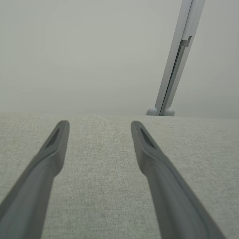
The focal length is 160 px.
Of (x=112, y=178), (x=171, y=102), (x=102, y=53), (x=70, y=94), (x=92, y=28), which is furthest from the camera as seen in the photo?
(x=171, y=102)

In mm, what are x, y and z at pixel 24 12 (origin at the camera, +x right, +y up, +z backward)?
(-277, 314, -437)

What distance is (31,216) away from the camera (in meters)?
0.054

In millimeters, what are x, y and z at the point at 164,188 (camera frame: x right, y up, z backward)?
(18, -27, -66)

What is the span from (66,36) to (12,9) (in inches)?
6.57

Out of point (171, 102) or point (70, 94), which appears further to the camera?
point (171, 102)

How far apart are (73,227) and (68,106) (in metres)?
0.528

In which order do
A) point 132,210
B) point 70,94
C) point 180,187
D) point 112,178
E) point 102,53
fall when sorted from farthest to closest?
point 70,94 > point 102,53 > point 112,178 > point 132,210 > point 180,187

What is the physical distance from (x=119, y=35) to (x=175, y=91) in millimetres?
297

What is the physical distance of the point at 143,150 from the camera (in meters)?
0.083

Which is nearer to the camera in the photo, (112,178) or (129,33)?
(112,178)

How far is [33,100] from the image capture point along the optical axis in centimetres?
58.4

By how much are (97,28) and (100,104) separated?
10.33 inches

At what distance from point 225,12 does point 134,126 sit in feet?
2.048

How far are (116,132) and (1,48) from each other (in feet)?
1.627

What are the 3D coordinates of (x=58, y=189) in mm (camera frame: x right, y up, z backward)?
(-60, -70, -160)

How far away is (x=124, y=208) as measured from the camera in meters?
0.153

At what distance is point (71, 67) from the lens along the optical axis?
540 millimetres

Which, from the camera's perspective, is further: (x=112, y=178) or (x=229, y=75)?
(x=229, y=75)

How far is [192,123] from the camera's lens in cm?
32.8

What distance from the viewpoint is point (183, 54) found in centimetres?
56.8

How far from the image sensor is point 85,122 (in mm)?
291

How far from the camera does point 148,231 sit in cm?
13.9
